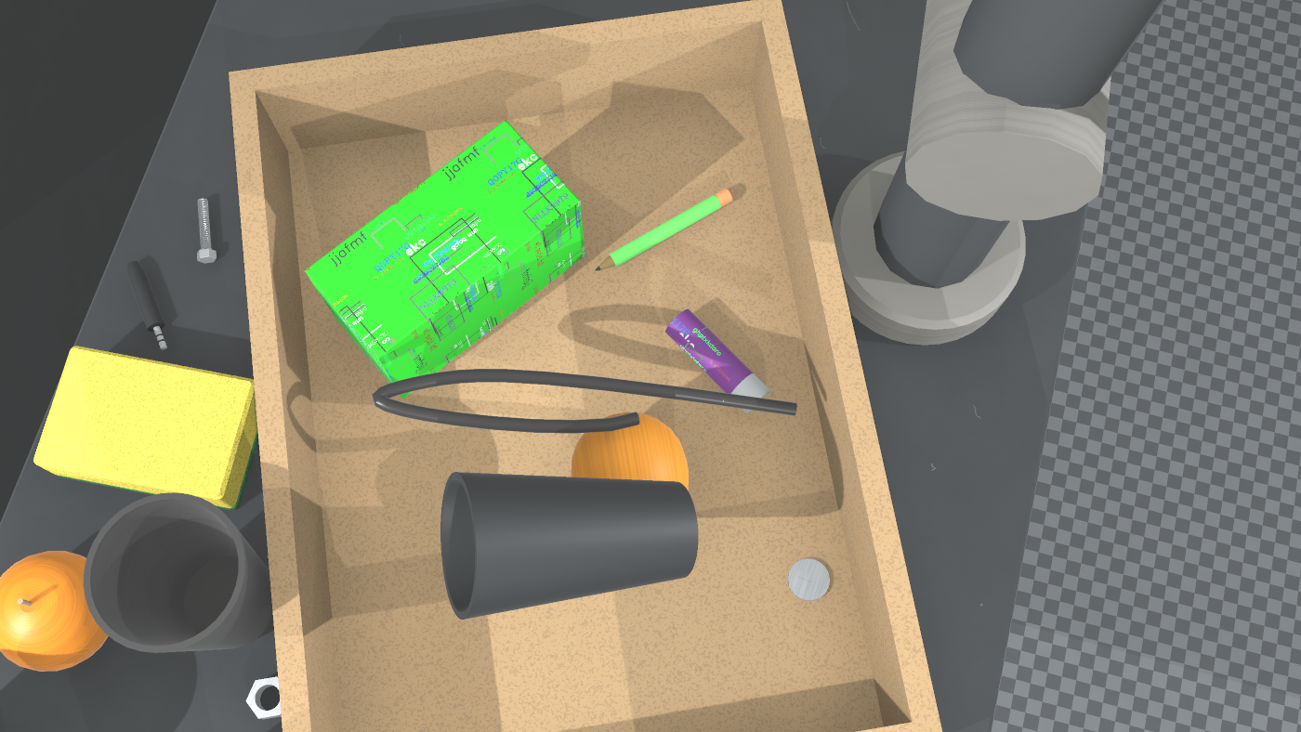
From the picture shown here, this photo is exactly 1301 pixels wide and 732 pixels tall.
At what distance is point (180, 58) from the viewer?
1432 millimetres

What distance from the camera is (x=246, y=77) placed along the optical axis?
71.5 centimetres

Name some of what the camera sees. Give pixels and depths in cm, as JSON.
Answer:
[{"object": "cup", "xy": [177, 578], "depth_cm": 69.3}, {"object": "pen", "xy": [666, 229], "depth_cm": 76.2}]

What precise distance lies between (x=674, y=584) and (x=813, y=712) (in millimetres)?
97

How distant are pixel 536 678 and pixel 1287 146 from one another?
119.8 centimetres

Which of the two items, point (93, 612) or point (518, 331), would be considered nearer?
point (93, 612)

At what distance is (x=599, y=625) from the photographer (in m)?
0.704

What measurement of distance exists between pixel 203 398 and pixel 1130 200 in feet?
3.657

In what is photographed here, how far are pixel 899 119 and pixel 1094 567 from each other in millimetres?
737

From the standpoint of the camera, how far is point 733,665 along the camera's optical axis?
0.699m

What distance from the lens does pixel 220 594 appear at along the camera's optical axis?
2.313ft

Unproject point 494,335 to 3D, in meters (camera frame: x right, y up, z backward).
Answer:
(-0.087, 0.017, -0.751)

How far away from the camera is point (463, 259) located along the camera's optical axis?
681mm

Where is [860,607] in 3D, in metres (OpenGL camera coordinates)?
(0.110, -0.126, -0.703)

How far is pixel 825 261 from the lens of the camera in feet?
2.261

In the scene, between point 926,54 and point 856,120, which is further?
point 856,120

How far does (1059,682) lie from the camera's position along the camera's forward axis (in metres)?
1.335
